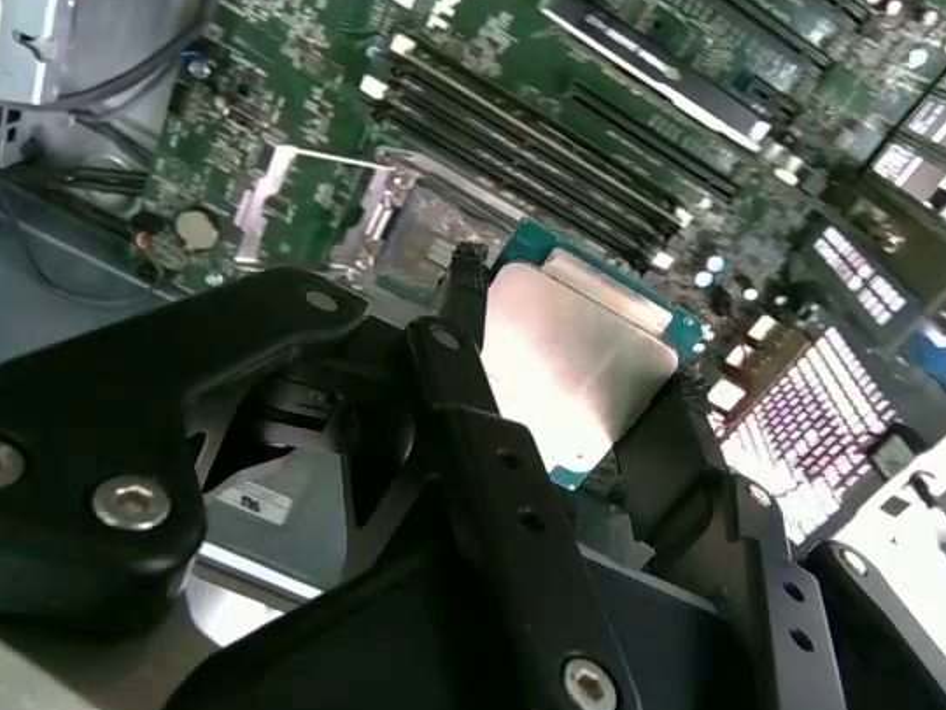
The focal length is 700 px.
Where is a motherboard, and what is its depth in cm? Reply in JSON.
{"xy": [363, 127], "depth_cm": 31.5}
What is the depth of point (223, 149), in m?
0.32
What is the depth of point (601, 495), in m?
0.42
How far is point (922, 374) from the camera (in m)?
0.24
